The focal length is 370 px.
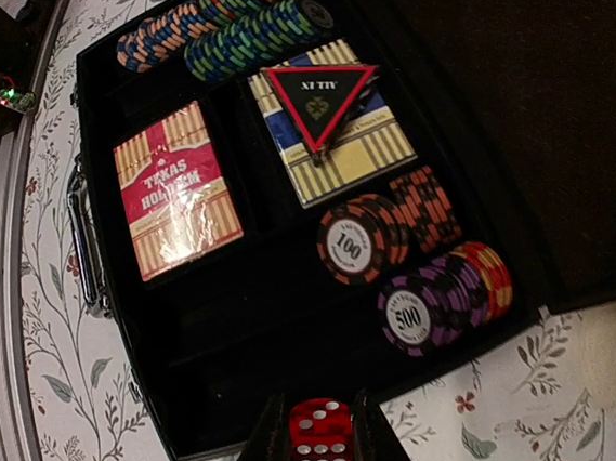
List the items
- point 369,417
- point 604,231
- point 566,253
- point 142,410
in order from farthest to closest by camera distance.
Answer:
point 142,410, point 566,253, point 604,231, point 369,417

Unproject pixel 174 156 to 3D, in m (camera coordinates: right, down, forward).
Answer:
(-0.077, -0.043, 0.202)

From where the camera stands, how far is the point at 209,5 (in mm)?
210

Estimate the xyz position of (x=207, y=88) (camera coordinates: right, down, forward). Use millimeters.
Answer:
(-63, -88, 213)

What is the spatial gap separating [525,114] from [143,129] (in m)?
0.215

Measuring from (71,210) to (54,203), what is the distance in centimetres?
3.5

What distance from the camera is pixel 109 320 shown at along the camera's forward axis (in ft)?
0.711

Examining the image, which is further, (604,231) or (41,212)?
(41,212)

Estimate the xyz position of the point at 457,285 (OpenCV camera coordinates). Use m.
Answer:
(0.066, 0.025, 0.154)

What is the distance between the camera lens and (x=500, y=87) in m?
0.147

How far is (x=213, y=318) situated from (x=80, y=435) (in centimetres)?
15.3

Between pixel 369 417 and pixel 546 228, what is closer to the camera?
pixel 369 417

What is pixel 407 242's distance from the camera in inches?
6.57

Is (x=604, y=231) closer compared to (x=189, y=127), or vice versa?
(x=604, y=231)

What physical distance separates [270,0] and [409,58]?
0.105 meters

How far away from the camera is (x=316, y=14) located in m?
0.207

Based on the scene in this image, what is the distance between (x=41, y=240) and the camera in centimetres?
23.8

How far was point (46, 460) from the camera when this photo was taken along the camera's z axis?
0.202 meters

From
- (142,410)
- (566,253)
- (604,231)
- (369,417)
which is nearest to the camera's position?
(369,417)

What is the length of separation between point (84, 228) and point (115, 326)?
0.234 ft

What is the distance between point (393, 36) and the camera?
0.605 feet

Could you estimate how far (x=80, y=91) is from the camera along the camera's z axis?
0.215 meters

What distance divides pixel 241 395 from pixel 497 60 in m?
0.210
